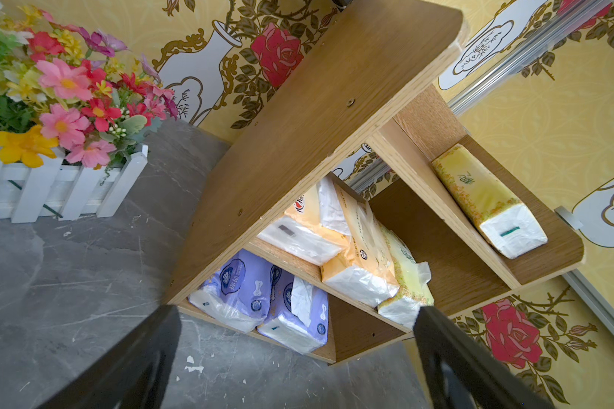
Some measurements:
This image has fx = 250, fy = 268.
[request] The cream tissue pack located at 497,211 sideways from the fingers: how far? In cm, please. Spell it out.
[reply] Twenty-three centimetres right.
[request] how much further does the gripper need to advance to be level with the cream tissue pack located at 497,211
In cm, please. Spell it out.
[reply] Seventeen centimetres.
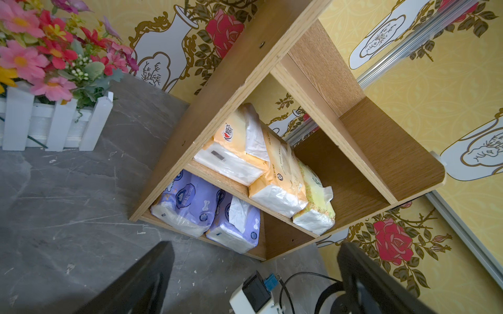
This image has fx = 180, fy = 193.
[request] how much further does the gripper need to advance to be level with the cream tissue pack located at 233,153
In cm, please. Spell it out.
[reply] Fourteen centimetres.
